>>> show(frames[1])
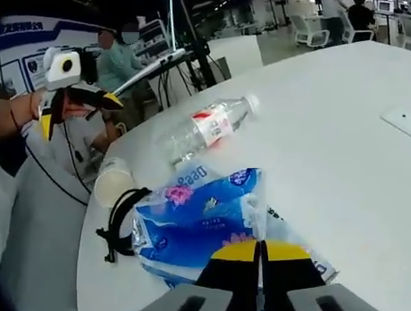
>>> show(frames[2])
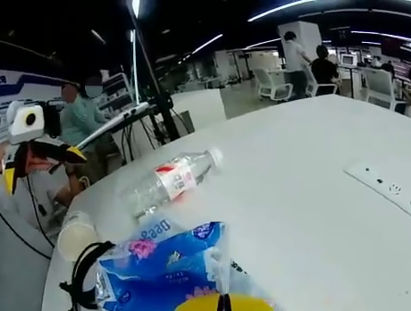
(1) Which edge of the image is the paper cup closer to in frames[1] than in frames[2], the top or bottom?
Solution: top
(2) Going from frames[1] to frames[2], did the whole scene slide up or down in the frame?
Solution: down
